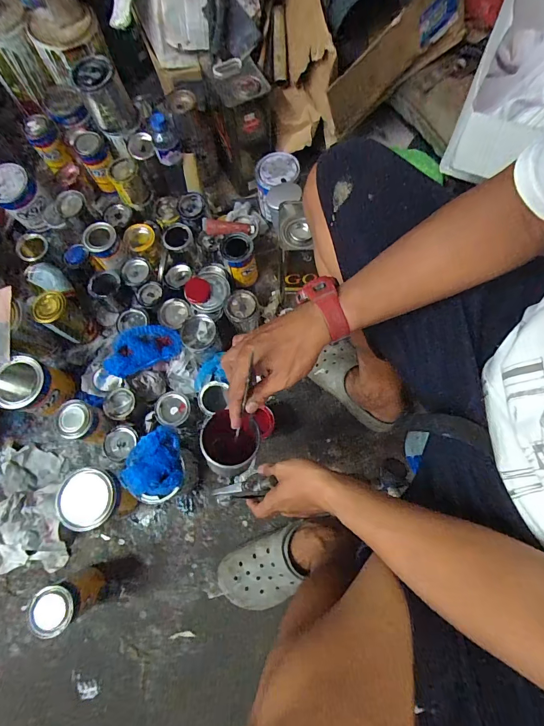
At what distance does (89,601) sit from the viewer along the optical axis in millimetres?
639

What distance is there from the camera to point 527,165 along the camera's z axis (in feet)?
0.97

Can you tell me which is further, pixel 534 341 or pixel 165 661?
pixel 165 661

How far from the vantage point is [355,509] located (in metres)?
0.38

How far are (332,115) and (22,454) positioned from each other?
0.98m

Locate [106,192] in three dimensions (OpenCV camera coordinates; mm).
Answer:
(-445, -459, 939)

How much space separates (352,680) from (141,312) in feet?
2.37

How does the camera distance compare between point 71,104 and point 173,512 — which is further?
point 71,104

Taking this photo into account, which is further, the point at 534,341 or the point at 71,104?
the point at 71,104

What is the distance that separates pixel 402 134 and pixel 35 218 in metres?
0.94

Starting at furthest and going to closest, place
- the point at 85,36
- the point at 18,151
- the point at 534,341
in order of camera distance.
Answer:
the point at 18,151 > the point at 85,36 > the point at 534,341

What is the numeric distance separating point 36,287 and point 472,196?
0.92 metres

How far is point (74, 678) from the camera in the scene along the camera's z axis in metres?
0.66

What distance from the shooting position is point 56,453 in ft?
2.53

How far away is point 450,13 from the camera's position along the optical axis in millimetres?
675

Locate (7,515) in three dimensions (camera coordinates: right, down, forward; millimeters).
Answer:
(-525, 303, 691)

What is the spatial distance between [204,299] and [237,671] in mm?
743

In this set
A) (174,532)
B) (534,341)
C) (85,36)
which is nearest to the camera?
(534,341)

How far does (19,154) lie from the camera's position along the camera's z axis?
3.088 ft

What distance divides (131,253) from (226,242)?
24.8cm

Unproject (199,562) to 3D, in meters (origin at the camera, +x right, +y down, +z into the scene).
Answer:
(-0.147, 0.405, 0.710)

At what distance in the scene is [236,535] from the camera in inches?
28.48

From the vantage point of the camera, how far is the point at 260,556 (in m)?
0.65
